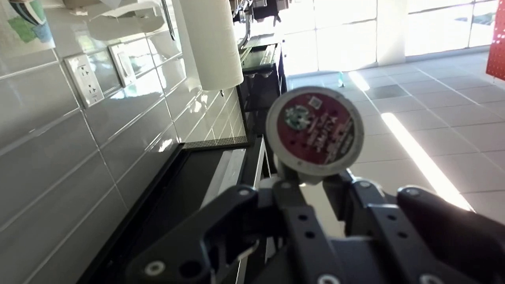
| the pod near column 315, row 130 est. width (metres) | 0.045 |
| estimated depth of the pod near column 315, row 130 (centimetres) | 13.6 |
